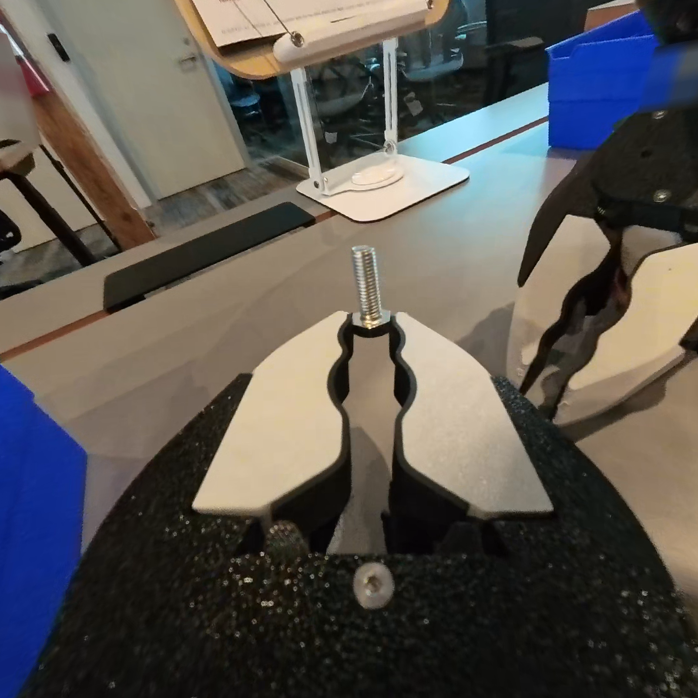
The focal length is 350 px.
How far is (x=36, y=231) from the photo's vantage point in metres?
3.11

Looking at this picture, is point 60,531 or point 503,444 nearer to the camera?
point 503,444

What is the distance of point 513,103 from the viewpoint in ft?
2.03

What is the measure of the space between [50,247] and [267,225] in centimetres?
356.7

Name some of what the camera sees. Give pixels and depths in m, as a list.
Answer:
- white document stand [381, 181]: 0.456 m
- silver bolt [362, 281]: 0.115 m
- grey counter [223, 353]: 0.281 m

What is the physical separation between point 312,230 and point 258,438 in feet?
1.22

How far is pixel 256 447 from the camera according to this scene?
7.6cm

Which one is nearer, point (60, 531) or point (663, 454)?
point (663, 454)

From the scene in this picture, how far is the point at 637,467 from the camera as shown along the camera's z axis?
14.8 centimetres

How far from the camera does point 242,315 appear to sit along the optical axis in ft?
1.03

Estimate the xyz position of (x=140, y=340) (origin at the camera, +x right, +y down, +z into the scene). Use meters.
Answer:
(-0.186, -0.009, 0.325)

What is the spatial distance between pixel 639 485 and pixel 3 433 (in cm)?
27.9

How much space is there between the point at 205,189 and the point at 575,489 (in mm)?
3776

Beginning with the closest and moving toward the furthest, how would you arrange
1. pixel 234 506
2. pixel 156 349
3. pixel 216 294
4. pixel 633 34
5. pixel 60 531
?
pixel 234 506
pixel 60 531
pixel 156 349
pixel 216 294
pixel 633 34

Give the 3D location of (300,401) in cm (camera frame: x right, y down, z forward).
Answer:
(-1.2, 1.3, 8.8)

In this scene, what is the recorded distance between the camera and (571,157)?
0.40 metres

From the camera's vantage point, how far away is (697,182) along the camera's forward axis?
129mm

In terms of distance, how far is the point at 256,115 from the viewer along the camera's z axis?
4159mm
